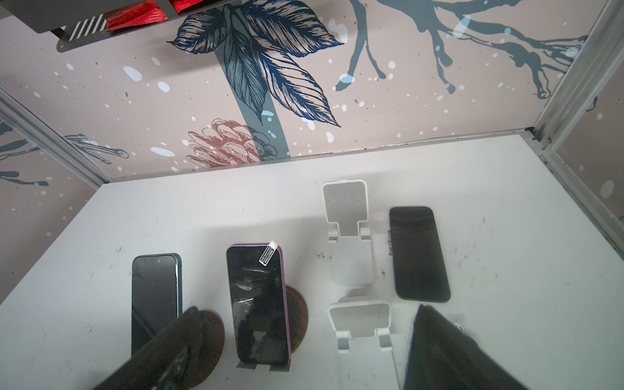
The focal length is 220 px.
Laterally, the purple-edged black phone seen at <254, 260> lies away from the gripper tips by 0.065 metres left.
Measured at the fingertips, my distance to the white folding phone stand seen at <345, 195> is 0.233 metres.
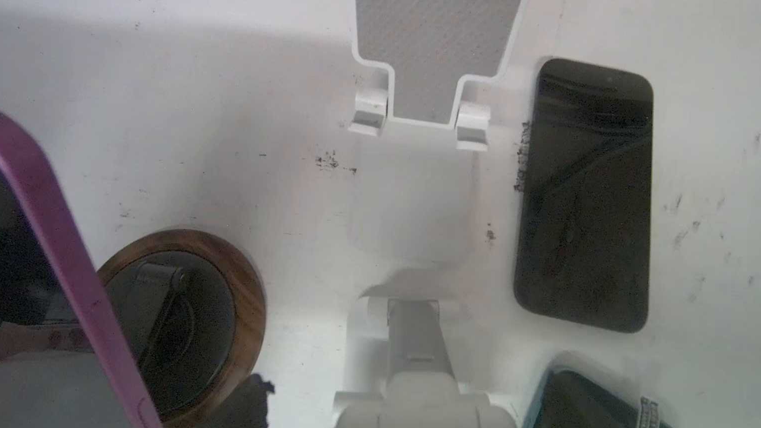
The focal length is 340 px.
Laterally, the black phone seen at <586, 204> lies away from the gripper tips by 0.104 metres right.
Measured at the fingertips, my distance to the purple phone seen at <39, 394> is 0.106 metres.
